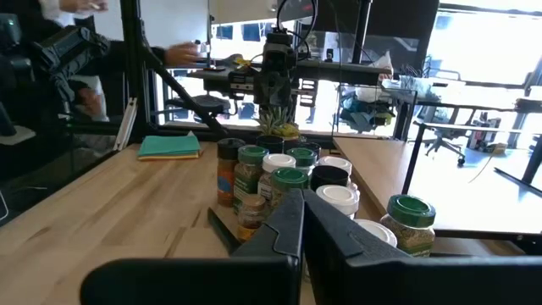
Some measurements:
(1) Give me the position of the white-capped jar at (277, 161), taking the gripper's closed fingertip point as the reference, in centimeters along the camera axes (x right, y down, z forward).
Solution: (-0.9, -0.7, 24.6)
